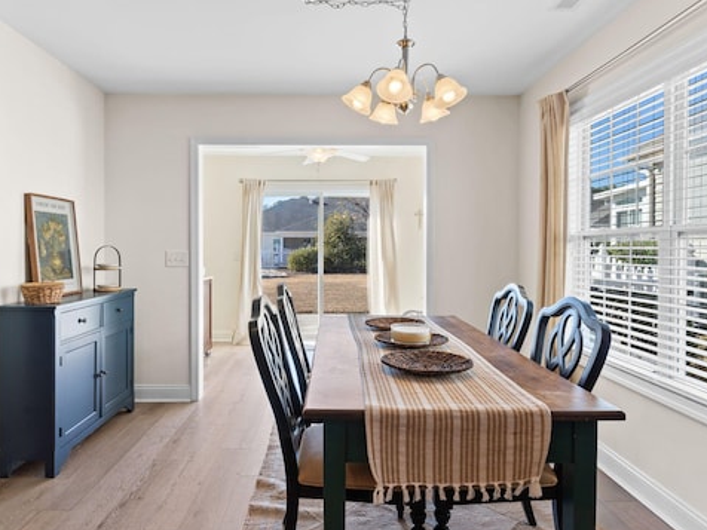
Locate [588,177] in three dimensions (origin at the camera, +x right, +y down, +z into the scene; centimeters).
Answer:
(145, -55, 318)

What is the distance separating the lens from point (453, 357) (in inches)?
77.4

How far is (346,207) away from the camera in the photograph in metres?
6.32

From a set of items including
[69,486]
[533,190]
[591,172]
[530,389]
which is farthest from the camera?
[533,190]

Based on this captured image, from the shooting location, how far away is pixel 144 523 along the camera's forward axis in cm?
225

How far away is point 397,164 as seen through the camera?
6268mm

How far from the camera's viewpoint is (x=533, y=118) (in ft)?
12.3

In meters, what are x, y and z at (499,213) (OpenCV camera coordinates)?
(1.15, -0.42, 4.04)

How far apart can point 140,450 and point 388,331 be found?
5.60ft

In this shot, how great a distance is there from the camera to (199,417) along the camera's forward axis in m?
3.62

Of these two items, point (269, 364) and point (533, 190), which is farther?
point (533, 190)

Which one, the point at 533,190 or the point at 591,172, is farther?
the point at 533,190

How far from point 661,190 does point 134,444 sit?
326cm

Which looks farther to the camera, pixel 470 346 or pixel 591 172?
pixel 591 172

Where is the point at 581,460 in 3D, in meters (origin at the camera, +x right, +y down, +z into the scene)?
(0.65, 0.56, 1.51)

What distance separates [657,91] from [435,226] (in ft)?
5.98

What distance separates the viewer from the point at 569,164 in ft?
10.8

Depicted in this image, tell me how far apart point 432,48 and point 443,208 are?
1.32 metres

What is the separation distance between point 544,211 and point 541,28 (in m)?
1.15

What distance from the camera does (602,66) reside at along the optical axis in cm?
282

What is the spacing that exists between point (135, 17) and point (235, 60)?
714 mm

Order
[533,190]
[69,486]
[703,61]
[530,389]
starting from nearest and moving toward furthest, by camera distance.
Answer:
[530,389] < [703,61] < [69,486] < [533,190]

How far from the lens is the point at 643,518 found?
2393mm
